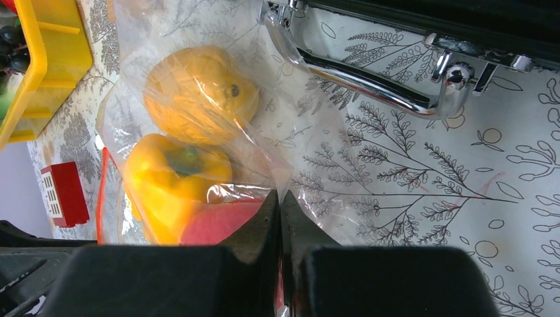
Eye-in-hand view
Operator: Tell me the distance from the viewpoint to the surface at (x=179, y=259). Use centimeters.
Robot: 3.3 cm.
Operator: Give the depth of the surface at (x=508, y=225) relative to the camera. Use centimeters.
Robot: 13.0 cm.
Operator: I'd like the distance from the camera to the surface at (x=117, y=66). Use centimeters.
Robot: 31.7 cm.
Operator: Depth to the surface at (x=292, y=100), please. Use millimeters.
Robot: 188 mm.
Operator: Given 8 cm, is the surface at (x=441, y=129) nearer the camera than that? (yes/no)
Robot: No.
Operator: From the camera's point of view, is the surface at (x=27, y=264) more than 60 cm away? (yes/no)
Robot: No.
